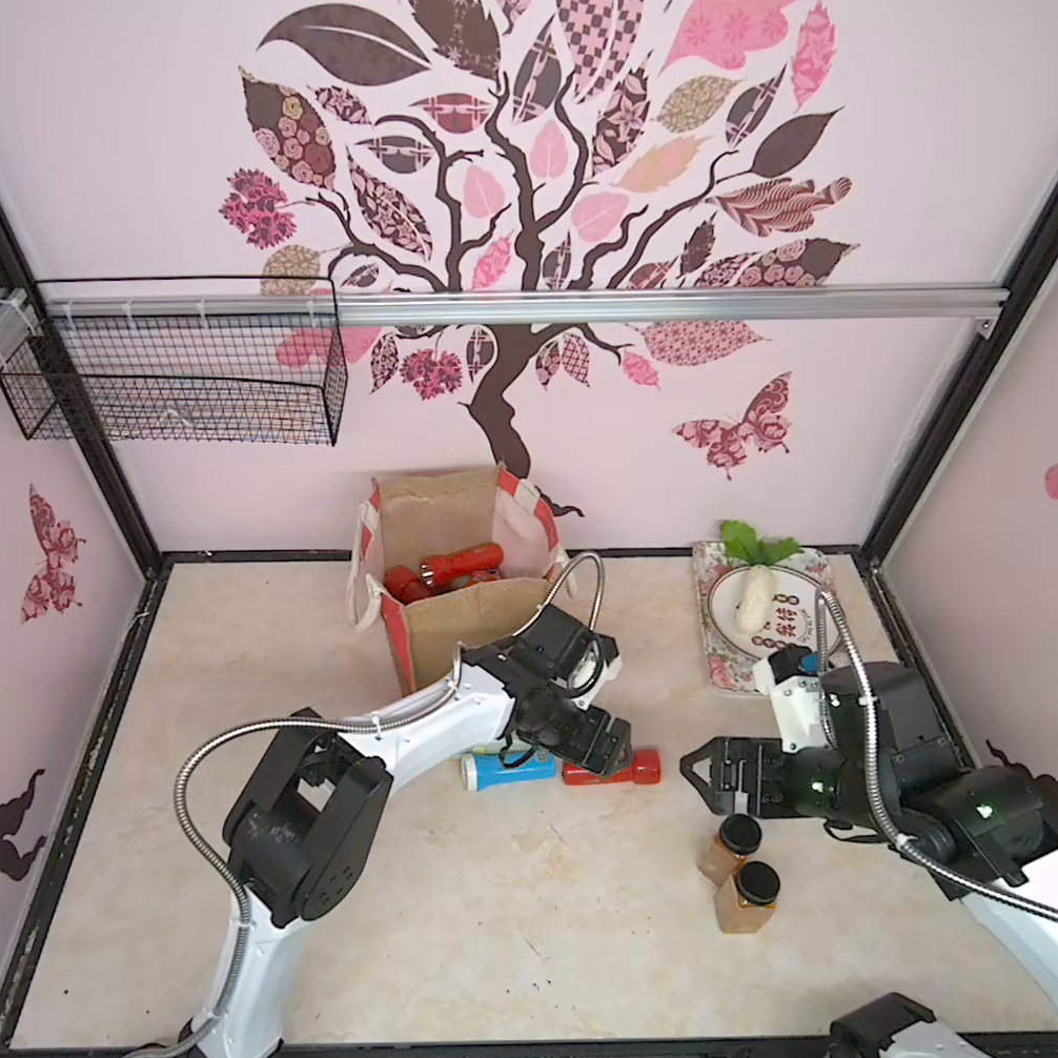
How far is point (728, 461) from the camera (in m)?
1.180
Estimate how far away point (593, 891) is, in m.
0.890
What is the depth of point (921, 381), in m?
1.080
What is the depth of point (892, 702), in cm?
52.9
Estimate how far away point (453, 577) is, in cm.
110.0
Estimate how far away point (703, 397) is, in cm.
107.9
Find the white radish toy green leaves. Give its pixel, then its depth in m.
(760, 556), 1.191 m
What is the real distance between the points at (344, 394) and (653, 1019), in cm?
81.1
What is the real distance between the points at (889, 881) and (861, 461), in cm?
63.4
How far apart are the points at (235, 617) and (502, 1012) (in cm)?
67.6
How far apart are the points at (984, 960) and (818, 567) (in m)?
0.593
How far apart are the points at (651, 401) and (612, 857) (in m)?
0.628
